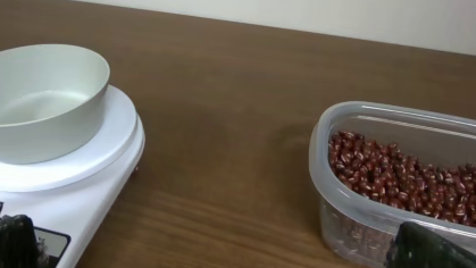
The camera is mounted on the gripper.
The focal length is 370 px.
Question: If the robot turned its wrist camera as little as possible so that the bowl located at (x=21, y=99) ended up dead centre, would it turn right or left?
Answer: left

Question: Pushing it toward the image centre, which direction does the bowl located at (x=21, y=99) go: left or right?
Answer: right

